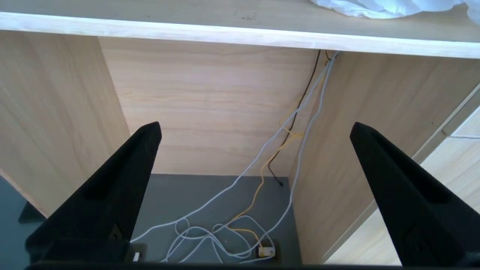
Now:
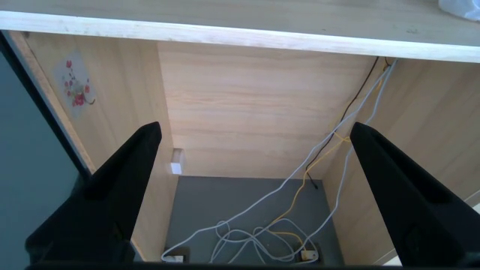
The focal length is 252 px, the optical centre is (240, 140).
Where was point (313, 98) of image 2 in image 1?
[263, 94]
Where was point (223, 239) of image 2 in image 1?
[181, 236]
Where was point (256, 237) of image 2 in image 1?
[215, 234]
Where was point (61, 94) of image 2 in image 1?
out of view
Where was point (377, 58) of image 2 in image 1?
[319, 53]
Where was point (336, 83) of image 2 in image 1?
[284, 79]
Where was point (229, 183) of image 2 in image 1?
[193, 180]
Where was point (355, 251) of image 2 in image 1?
[309, 248]
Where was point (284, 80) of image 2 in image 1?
[231, 76]
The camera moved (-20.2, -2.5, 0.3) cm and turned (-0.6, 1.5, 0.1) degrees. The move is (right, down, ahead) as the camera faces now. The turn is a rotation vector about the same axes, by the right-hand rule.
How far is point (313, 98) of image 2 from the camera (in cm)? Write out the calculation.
Same point in image 1: (263, 94)
Lens distortion: small
Corrected for the turn = (263, 94) rotated by (0.6, -1.5, -0.1) degrees = (256, 91)
Parallax in x = 256 − 313 = -57 px
Pixels from centre = 256 − 240 = 16 px
Depth = (focal length × move right − pixels from centre × move ahead) ÷ parallax = (252 × (-20.2) − 16 × 0.3) ÷ (-57) = (-5090.4 − 4.8) ÷ (-57) = -5095.2 ÷ (-57) = 89.4 cm
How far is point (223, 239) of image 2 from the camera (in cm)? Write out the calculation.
Same point in image 1: (181, 236)
Lens distortion: small
Corrected for the turn = (181, 236) rotated by (0.6, -1.5, -0.1) degrees = (174, 234)
Parallax in x = 174 − 223 = -49 px
Pixels from centre = 174 − 240 = -66 px
Depth = (focal length × move right − pixels from centre × move ahead) ÷ parallax = (252 × (-20.2) − (-66) × 0.3) ÷ (-49) = (-5090.4 − (-19.8)) ÷ (-49) = -5070.6 ÷ (-49) = 103.5 cm
